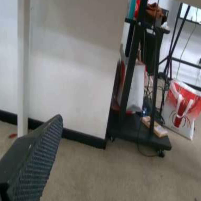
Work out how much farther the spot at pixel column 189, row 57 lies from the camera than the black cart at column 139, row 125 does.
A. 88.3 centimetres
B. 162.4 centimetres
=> B
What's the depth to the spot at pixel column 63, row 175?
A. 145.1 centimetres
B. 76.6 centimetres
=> B
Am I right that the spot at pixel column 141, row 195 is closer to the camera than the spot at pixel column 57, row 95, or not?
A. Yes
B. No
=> A
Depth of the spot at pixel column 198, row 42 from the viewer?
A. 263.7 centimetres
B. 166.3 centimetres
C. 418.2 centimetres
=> A
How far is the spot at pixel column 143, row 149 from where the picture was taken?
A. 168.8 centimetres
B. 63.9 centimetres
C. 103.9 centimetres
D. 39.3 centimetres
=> C
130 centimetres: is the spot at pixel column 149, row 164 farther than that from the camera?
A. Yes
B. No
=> B
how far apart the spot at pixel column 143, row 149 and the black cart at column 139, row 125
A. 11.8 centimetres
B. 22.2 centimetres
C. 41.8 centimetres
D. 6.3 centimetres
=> A
